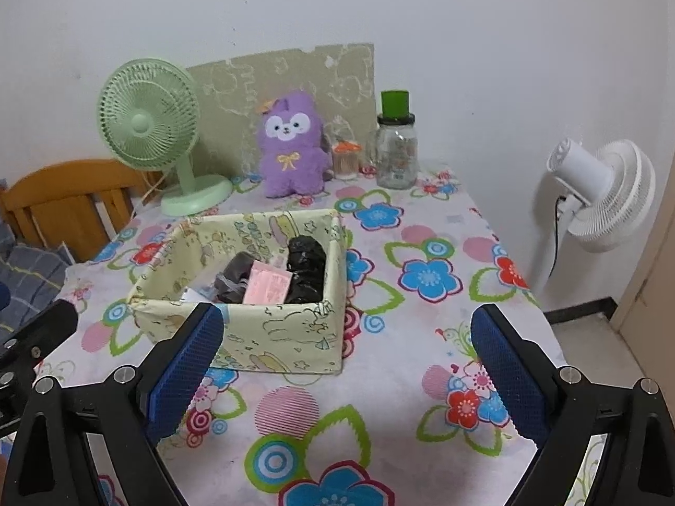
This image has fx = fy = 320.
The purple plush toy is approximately 12.0 centimetres in width.
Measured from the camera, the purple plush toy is 60.3 centimetres away.
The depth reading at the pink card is 29.4 centimetres.
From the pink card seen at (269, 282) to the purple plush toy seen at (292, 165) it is 35.0 centimetres.
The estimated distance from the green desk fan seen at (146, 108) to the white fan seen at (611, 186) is 94.5 centimetres.
